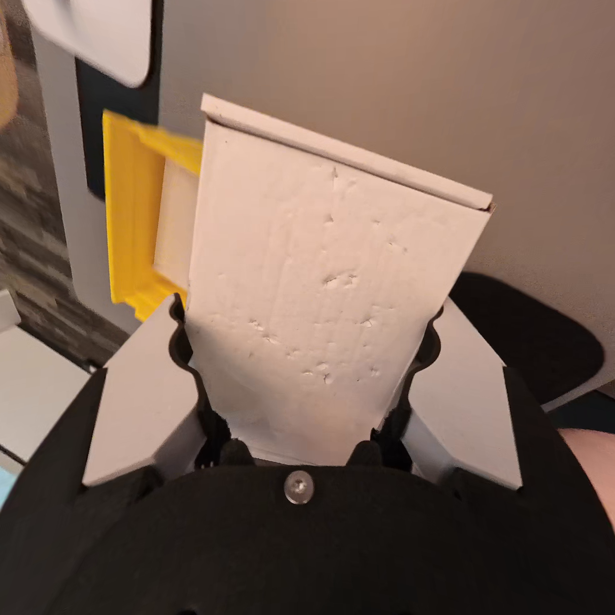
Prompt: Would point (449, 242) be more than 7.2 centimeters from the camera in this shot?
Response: Yes.

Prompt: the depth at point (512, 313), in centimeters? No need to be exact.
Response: 26 centimeters.

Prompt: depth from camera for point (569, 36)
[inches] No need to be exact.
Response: Somewhere near 7 inches.

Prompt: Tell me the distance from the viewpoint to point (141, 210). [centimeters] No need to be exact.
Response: Maybe 29 centimeters.

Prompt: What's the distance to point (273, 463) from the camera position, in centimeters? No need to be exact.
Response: I'd say 15 centimeters.

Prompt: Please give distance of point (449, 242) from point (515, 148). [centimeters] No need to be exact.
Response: ~20 centimeters

